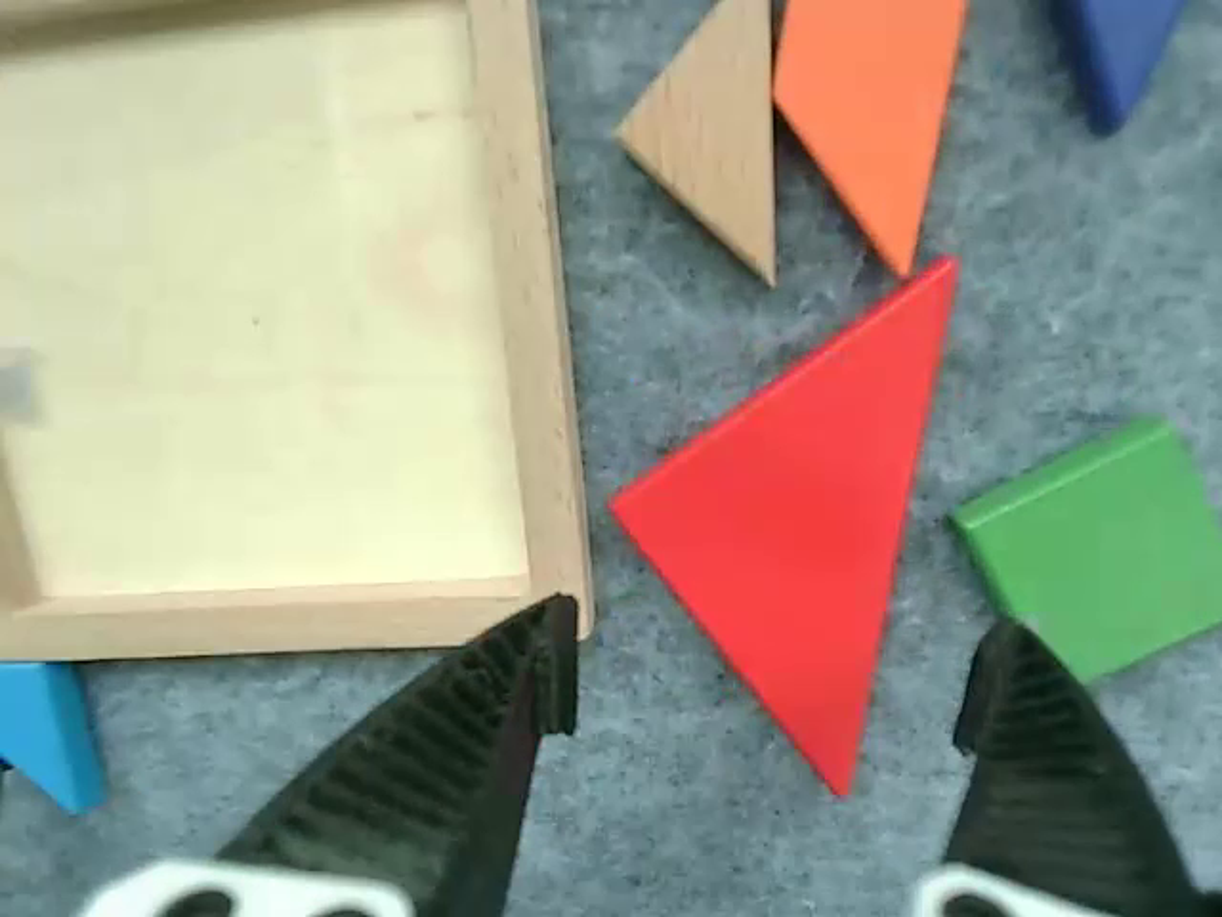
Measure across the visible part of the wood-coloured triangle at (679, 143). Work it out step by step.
Physical size ~ 2.3 cm
Edge pixels: (623, 145), (772, 142)
Size in pixels = sqrt((772 - 623)**2 + (145 - 142)**2) = 149 px
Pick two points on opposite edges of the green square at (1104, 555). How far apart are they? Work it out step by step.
Physical size ~ 3.5 cm
Edge pixels: (1054, 456), (1153, 653)
Size in pixels = sqrt((1153 - 1054)**2 + (653 - 456)**2) = 220 px
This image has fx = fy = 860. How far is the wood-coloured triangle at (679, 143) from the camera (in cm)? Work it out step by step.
Depth = focal length * physical size / size in pixels = 860 * 2.3 / 149 = 13.3 cm
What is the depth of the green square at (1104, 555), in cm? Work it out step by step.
Depth = focal length * physical size / size in pixels = 860 * 3.5 / 220 = 13.7 cm
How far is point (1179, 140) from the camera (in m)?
0.13
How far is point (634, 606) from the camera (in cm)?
15.9
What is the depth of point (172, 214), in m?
0.15
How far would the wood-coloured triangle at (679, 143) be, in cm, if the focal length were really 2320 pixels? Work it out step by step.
Depth = focal length * physical size / size in pixels = 2320 * 2.3 / 149 = 35.8 cm
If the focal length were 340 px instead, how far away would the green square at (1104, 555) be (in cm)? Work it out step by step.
Depth = focal length * physical size / size in pixels = 340 * 3.5 / 220 = 5.4 cm
